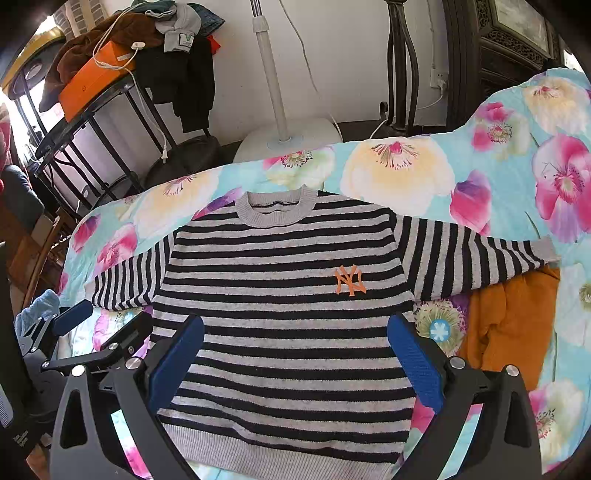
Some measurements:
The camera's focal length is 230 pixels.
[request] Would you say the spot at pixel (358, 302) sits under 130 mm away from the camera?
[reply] No.
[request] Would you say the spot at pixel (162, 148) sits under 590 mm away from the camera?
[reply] No.
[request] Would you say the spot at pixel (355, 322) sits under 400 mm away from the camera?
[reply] Yes.
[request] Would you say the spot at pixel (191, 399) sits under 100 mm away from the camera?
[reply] No.
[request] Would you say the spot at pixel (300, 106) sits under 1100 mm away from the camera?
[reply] Yes.
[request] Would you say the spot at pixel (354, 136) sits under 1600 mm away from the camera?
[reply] Yes.
